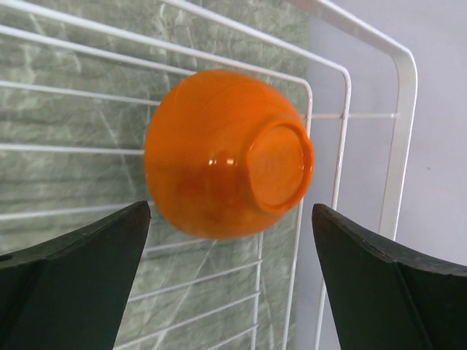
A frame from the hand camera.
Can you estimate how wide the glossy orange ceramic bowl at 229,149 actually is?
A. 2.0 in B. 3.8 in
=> B. 3.8 in
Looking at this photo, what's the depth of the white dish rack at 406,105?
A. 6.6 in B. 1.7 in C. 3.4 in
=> A. 6.6 in
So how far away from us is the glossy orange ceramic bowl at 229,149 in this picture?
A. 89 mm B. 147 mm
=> B. 147 mm
